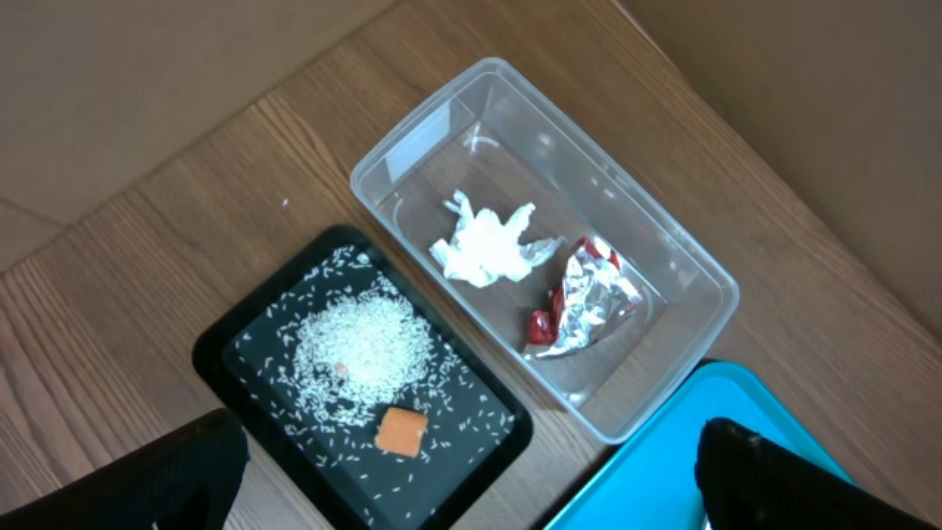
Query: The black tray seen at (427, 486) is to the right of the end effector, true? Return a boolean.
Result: False
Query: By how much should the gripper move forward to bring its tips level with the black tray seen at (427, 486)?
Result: Approx. 23.9 cm.
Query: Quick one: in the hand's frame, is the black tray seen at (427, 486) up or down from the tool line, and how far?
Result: Down 30.9 cm.
